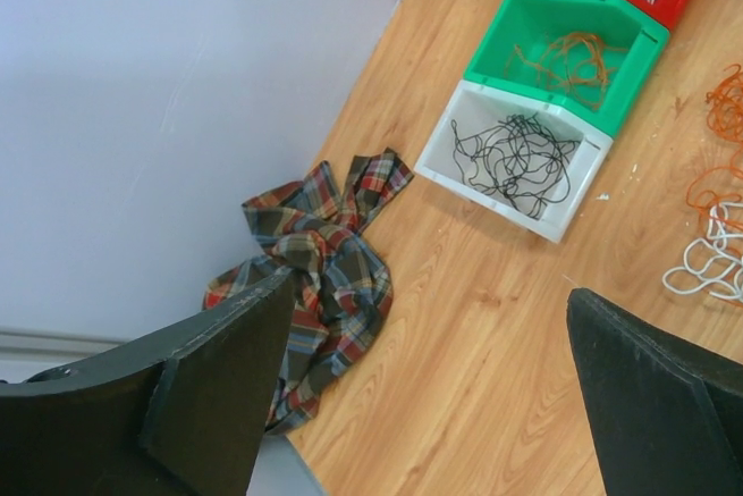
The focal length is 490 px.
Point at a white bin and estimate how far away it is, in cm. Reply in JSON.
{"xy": [483, 104], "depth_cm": 57.0}
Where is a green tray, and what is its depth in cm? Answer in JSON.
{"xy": [540, 14], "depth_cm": 56.4}
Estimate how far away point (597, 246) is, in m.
0.50
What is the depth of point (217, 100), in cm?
67.8
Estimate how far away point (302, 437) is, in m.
0.67
